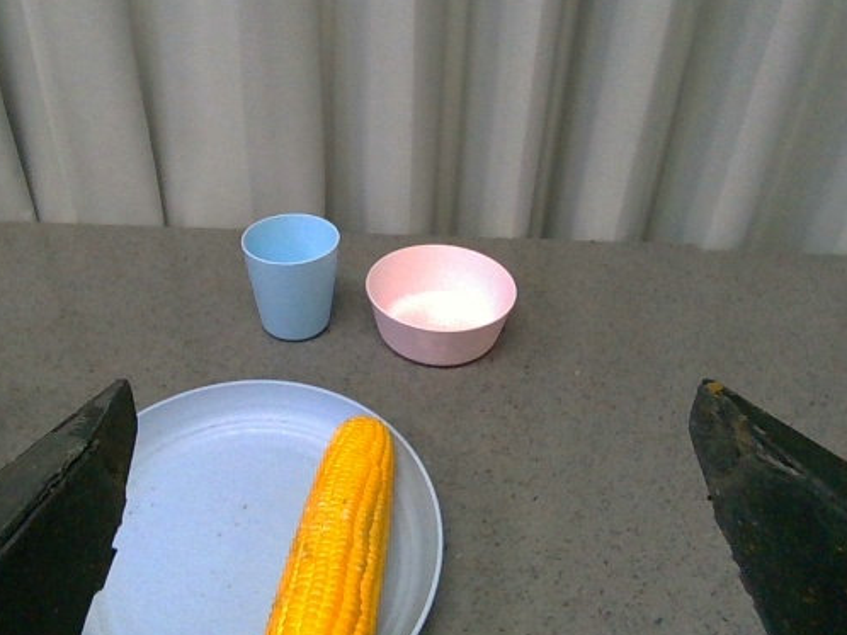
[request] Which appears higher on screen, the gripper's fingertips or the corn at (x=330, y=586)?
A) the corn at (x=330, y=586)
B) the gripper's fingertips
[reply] B) the gripper's fingertips
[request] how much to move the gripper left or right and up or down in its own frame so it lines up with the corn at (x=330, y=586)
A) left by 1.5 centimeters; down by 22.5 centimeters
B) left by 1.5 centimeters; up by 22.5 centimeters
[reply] A) left by 1.5 centimeters; down by 22.5 centimeters
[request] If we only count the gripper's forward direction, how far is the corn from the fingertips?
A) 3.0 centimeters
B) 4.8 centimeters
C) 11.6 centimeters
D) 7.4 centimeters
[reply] C) 11.6 centimeters
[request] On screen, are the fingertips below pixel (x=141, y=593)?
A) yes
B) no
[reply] B) no
